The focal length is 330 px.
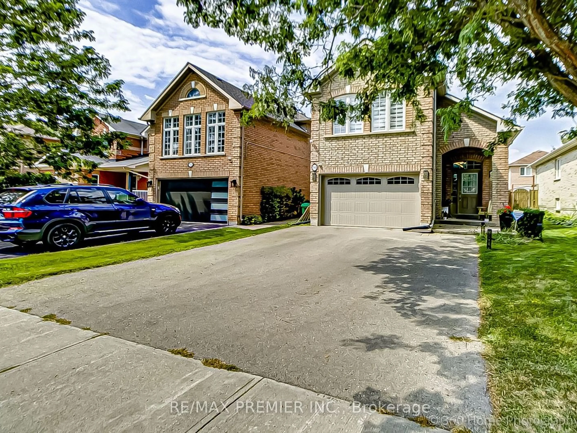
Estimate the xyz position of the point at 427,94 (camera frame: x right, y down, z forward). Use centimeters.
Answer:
(299, -261, 696)

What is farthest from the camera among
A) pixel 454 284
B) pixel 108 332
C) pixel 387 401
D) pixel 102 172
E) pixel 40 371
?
pixel 102 172

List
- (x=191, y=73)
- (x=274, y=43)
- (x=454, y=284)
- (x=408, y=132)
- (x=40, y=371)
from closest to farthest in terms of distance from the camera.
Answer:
(x=40, y=371)
(x=454, y=284)
(x=274, y=43)
(x=408, y=132)
(x=191, y=73)

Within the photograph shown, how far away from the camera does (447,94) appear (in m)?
14.3

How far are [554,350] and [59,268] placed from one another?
8.07 m

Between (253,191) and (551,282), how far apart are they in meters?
13.0

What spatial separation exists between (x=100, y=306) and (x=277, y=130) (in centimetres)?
1511

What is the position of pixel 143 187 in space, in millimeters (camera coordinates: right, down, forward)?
(-10150, -2058, 23584)

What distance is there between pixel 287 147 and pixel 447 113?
12.9 metres

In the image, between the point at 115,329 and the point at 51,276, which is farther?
the point at 51,276

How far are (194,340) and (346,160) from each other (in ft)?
38.8

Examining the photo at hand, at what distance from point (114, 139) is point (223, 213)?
222 inches

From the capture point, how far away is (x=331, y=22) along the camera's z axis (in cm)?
638

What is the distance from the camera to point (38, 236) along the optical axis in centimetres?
877

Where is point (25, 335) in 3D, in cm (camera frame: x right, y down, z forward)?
(-288, 130, 372)

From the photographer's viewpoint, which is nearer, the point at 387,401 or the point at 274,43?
the point at 387,401

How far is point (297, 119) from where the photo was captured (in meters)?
21.3

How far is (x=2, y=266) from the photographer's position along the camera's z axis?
7082 millimetres

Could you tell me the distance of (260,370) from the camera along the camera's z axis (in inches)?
115

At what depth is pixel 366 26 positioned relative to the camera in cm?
625

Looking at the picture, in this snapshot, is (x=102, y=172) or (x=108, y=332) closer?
(x=108, y=332)

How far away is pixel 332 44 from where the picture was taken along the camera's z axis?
6.86m

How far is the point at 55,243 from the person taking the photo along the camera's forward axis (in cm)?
912
